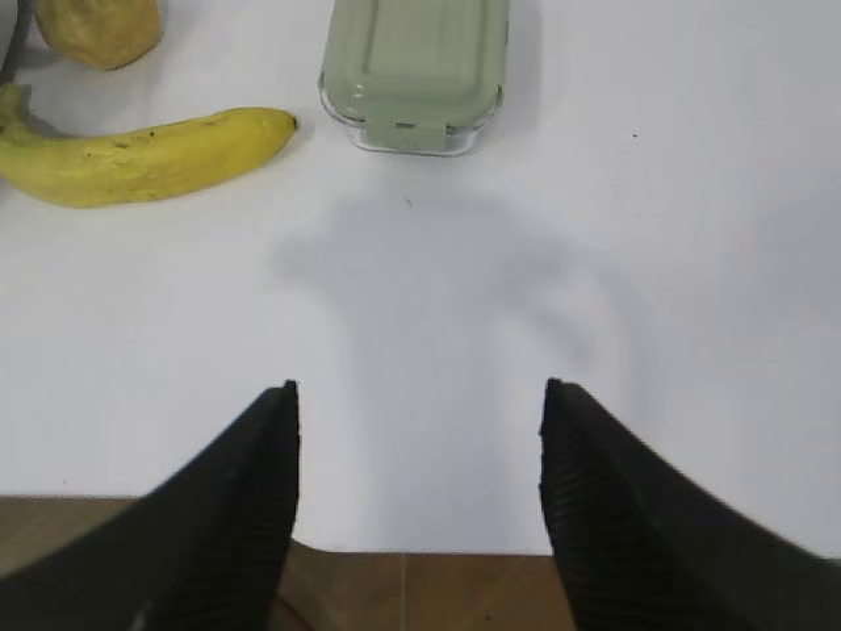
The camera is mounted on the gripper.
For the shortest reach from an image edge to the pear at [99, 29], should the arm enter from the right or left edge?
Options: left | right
left
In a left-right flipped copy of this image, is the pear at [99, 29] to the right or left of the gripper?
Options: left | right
right
